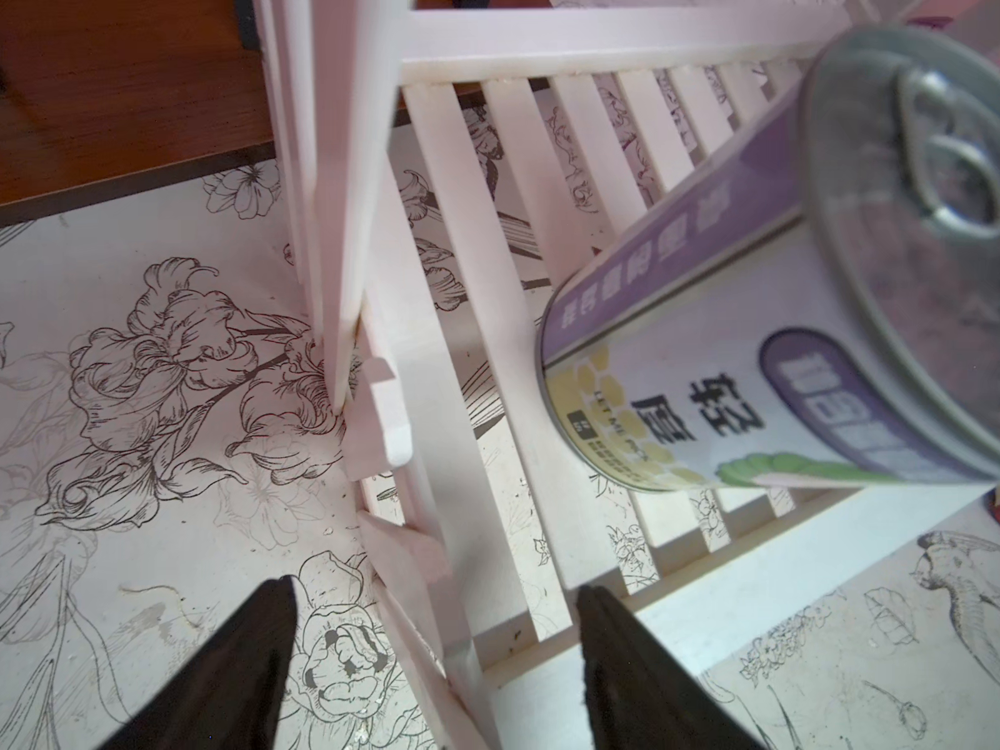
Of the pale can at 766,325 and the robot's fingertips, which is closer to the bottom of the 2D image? The robot's fingertips are closer to the bottom edge than the pale can at 766,325.
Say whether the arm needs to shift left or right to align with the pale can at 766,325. Hmm, right.
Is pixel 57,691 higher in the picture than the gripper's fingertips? No.
